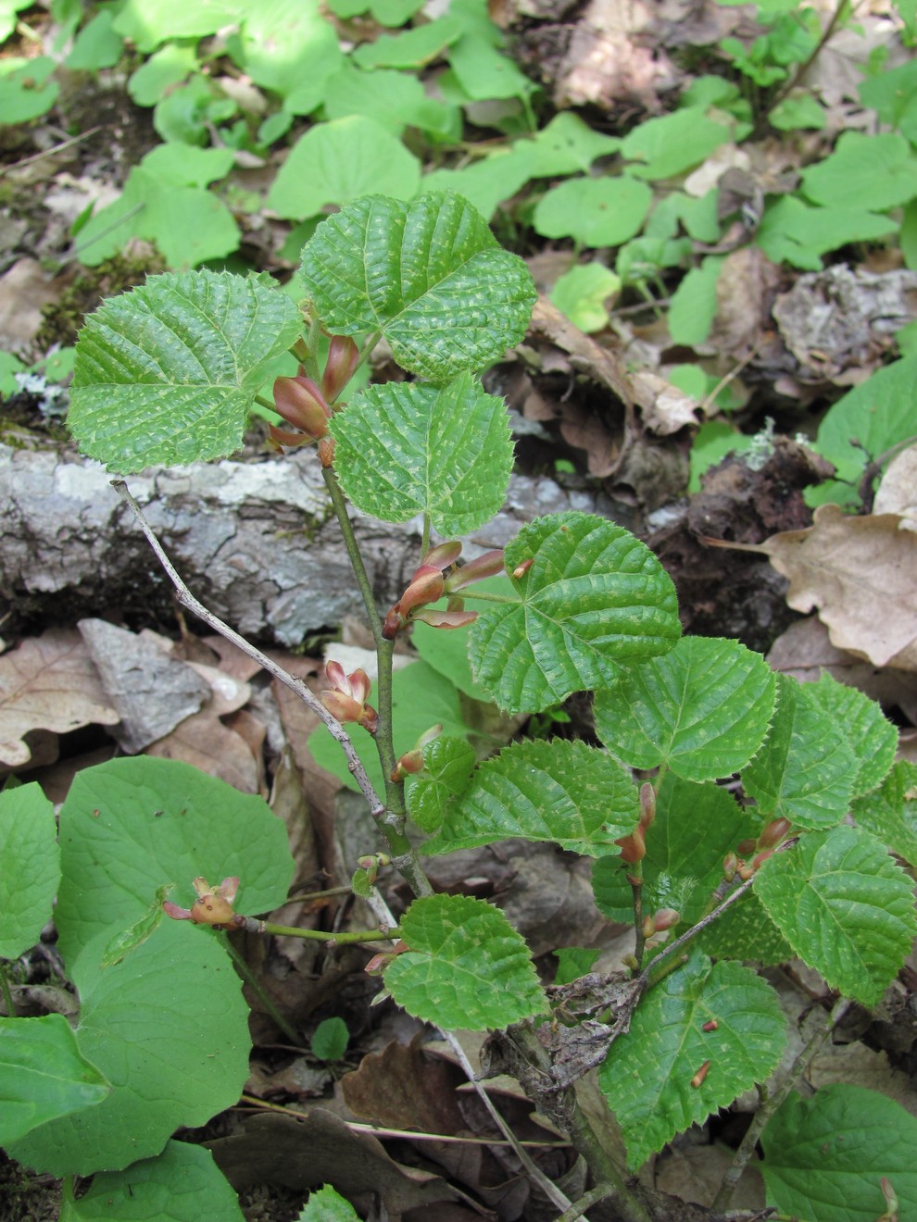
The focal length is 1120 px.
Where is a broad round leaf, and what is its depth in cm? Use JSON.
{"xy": [151, 1051], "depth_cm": 30.5}
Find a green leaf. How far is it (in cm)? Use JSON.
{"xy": [156, 851], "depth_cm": 34.6}
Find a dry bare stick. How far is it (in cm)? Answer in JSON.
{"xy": [258, 657], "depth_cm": 29.0}
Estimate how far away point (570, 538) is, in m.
0.291
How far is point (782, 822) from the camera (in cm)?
30.2
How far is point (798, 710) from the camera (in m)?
0.319
